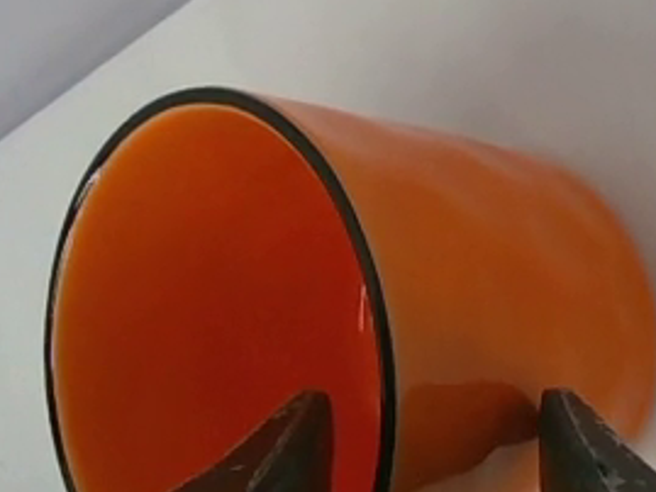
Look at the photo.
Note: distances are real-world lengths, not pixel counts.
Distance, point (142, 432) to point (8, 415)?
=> ~8.3 inches
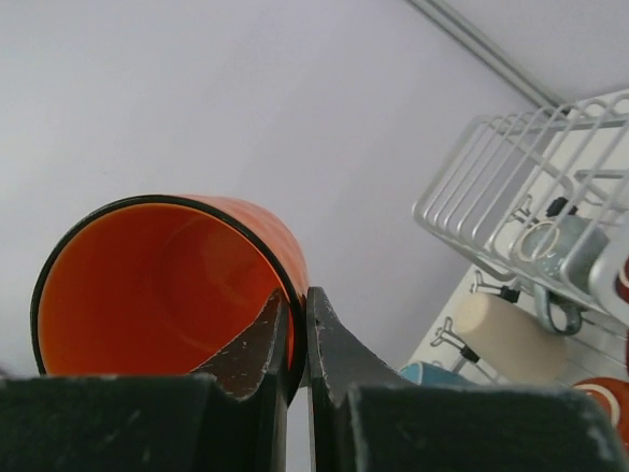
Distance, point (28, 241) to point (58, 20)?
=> ~14.7 inches
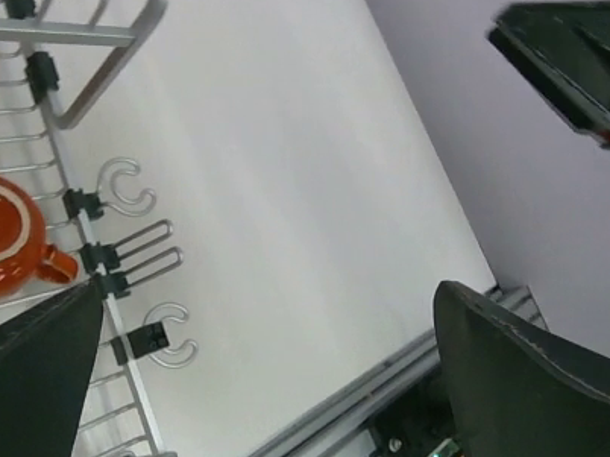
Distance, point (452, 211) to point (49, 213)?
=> ~22.3 inches
